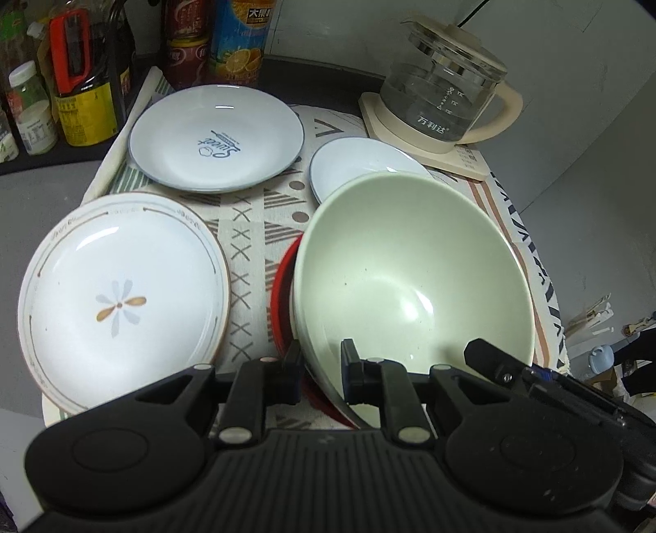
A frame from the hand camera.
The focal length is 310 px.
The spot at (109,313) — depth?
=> Approximately 8.2 inches.
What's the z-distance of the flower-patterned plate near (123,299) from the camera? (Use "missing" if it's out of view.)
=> Approximately 8.5 inches.
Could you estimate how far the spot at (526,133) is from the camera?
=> Approximately 23.5 inches.
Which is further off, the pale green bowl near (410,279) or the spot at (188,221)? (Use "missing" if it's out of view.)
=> The spot at (188,221).
